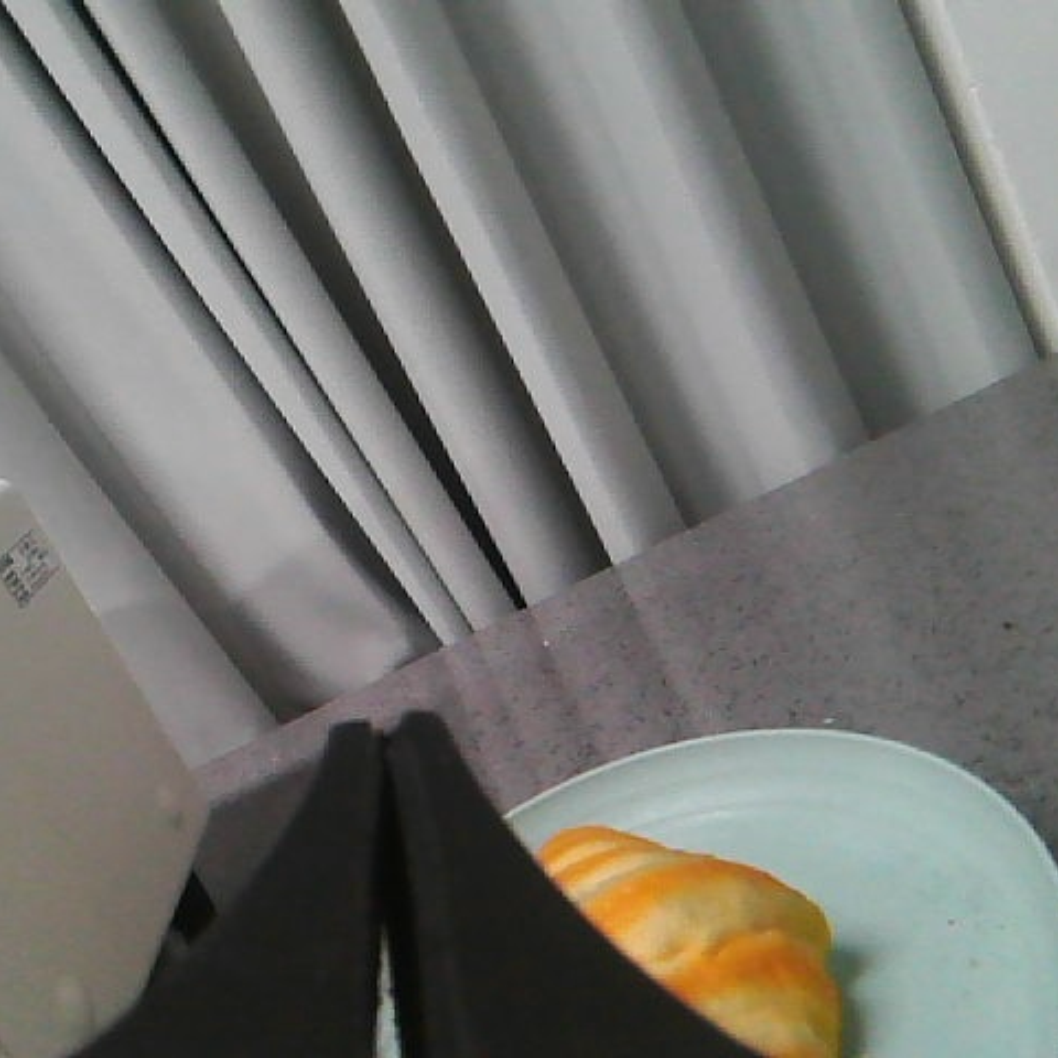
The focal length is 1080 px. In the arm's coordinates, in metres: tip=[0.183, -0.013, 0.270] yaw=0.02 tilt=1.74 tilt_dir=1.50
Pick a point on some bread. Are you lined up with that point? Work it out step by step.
Bread: at (713, 940)
Going straight down, the gripper lands: below the picture
Offset right in the picture ≈ 0.021 m
Offset up in the picture ≈ 0.118 m
Picture right, in the arm's axes = (cos(yaw), sin(yaw)) = (cos(0.02), sin(0.02)) = (1.000, 0.020)
Picture up, in the arm's axes = (-sin(yaw), cos(yaw)) = (-0.020, 1.000)
Move = offset right × picture right + offset up × picture up = 0.021 × (1.000, 0.020) + 0.118 × (-0.020, 1.000) = (0.019, 0.118) m
Target = tip + move = (0.183, -0.013) + (0.019, 0.118) = (0.202, 0.105) m
Length of the move = √(0.019² + 0.118²) = 0.120 m
Lined up (within 0.02 m)? 0.120 ≥ 0.02, so no
